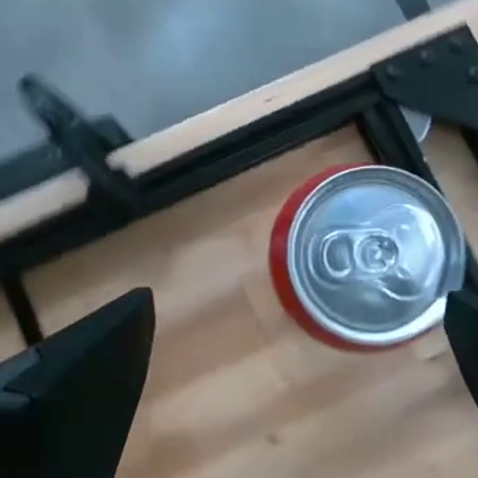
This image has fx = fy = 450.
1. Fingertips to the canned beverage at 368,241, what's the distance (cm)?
Around 7.8 centimeters to the canned beverage at 368,241.
